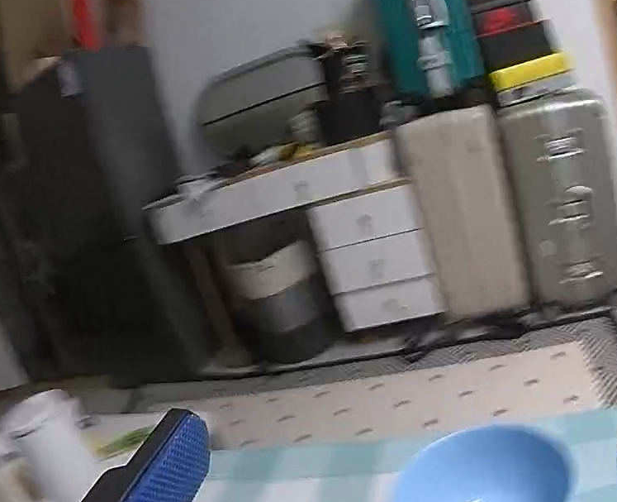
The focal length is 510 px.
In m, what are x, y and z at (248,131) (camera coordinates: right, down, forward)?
(-0.276, -0.518, 2.204)

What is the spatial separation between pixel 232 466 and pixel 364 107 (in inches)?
49.94

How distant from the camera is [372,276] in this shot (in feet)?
5.722

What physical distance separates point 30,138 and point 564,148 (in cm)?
211.7

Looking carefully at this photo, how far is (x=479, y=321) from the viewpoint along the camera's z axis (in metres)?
1.677

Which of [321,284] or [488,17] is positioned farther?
[321,284]

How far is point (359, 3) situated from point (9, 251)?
2025 millimetres

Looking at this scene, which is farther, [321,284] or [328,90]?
[321,284]

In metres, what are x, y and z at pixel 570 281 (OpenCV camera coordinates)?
(0.840, 0.096, 1.496)

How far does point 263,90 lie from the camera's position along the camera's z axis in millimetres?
2122

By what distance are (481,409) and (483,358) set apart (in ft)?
0.881

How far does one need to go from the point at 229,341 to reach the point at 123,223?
2.319 feet

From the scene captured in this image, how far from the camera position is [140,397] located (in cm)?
215.5

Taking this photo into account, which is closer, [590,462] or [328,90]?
[590,462]

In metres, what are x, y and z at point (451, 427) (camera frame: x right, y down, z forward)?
(0.374, 0.479, 1.283)

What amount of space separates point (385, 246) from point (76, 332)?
155.7 cm

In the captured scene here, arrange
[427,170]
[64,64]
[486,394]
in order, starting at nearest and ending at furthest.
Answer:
1. [486,394]
2. [427,170]
3. [64,64]

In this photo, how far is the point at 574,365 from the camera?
1.330 m

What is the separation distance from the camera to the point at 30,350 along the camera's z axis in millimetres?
2474

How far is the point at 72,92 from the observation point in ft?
6.040

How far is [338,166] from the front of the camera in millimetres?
1686

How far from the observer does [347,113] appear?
1.663 meters

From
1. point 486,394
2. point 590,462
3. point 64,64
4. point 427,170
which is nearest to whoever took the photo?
point 590,462
